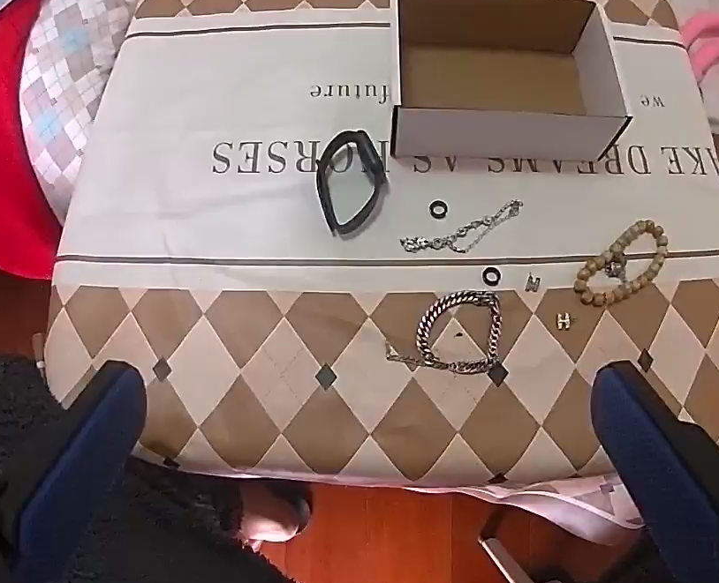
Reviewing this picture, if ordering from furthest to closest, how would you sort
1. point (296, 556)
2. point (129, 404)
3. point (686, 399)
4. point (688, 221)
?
point (296, 556) → point (688, 221) → point (686, 399) → point (129, 404)

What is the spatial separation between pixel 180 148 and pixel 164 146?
15 millimetres

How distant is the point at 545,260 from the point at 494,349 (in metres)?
0.08

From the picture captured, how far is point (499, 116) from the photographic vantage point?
1.161ft

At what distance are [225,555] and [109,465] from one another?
30.1cm

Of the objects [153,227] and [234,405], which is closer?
[234,405]

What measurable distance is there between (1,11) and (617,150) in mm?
594

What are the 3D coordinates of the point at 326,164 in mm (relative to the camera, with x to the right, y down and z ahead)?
(-26, -97, 409)

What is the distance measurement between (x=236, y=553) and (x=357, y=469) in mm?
110

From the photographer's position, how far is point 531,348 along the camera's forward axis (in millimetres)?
379

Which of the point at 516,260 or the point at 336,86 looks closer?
the point at 516,260

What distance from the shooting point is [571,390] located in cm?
37.1

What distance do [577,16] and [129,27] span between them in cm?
42.6

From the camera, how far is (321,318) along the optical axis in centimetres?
38.7

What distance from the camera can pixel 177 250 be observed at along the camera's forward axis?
0.40m

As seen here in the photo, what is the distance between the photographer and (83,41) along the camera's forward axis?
43.3 centimetres

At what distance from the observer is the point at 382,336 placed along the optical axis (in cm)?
38.3

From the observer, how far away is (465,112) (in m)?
0.35

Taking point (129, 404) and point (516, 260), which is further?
point (516, 260)

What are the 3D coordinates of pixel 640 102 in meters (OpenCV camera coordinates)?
(0.262, -0.166, 0.430)

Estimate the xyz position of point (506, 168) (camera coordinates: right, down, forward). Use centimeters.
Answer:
(11.8, -9.7, 41.4)

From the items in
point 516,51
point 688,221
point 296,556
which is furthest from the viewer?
point 296,556

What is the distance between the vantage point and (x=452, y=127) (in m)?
0.37
